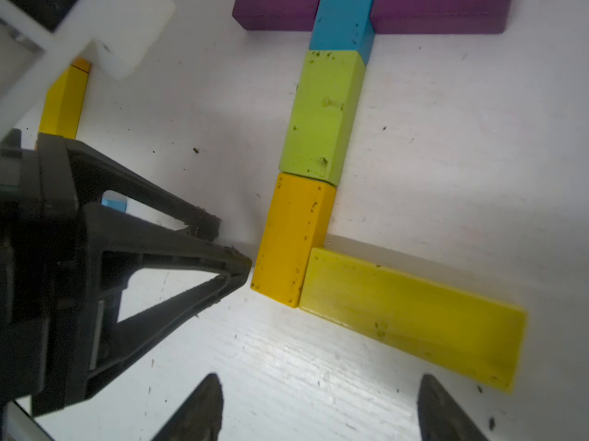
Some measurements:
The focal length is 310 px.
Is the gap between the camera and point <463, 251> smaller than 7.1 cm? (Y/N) N
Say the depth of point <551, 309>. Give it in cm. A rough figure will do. 12
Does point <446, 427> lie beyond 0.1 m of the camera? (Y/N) N
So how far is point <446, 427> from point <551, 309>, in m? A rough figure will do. 0.08
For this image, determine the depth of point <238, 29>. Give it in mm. 205
